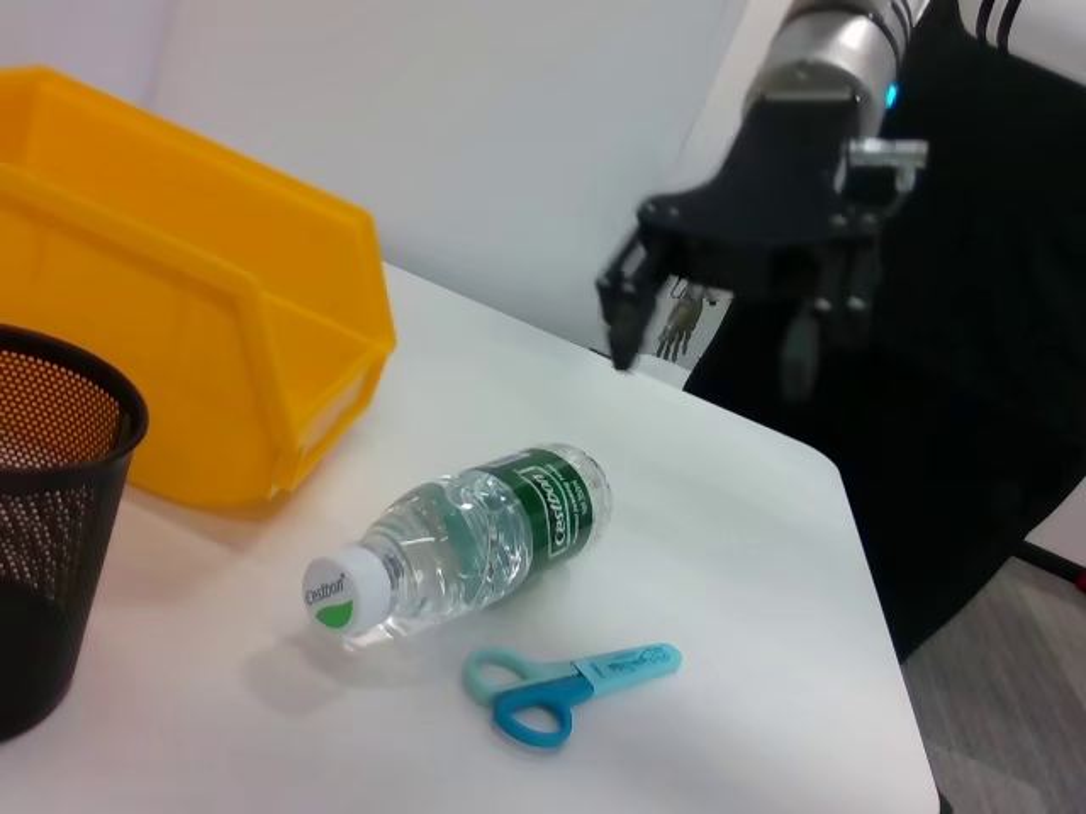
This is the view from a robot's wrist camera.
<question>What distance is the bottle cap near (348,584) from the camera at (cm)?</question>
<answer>It's 38.5 centimetres away.</answer>
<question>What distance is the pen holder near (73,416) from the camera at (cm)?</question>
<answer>It's 33.6 centimetres away.</answer>
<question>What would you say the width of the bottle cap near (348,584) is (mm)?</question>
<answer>roughly 32 millimetres</answer>
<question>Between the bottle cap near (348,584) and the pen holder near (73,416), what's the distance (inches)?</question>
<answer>roughly 4.4 inches</answer>
